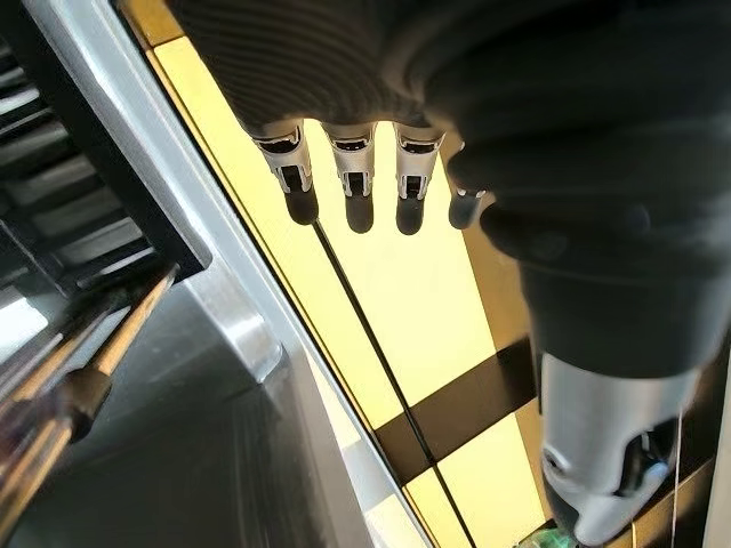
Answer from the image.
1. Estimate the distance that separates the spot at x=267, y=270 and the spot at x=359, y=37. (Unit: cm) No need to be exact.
~25 cm
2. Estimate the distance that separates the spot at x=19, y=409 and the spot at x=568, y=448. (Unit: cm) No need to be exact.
~14 cm
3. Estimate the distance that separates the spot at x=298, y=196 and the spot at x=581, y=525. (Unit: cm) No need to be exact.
~15 cm
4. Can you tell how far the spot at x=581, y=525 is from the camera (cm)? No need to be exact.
~9 cm
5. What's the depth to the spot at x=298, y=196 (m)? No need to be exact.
~0.16 m
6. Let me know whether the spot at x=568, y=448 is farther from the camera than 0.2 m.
no
